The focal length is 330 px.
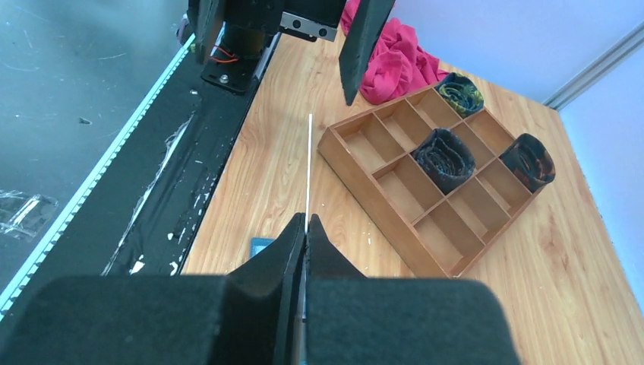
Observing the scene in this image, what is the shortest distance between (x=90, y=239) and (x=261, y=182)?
0.196 meters

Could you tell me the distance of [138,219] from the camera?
1.163 ft

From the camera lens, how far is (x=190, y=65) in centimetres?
49.7

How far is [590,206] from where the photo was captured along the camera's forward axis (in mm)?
652

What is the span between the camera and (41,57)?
42.1 cm

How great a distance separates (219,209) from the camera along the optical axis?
393 millimetres

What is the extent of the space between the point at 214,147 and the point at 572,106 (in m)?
0.870

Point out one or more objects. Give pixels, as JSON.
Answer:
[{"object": "pale card", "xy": [309, 168]}]

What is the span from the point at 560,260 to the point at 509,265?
4.79 inches

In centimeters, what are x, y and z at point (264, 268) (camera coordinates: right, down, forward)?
(-1.4, 2.3, 8.7)

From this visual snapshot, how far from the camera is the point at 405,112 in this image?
554mm

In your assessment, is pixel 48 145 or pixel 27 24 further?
pixel 27 24

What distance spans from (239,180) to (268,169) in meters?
0.044

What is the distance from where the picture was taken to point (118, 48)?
0.472 meters

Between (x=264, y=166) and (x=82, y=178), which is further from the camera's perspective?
(x=264, y=166)

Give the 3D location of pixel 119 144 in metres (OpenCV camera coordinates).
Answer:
(-0.241, -0.044, 0.392)

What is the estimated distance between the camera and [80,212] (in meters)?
0.337

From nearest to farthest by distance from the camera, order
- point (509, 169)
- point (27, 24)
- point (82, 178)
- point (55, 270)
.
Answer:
point (55, 270) < point (82, 178) < point (27, 24) < point (509, 169)
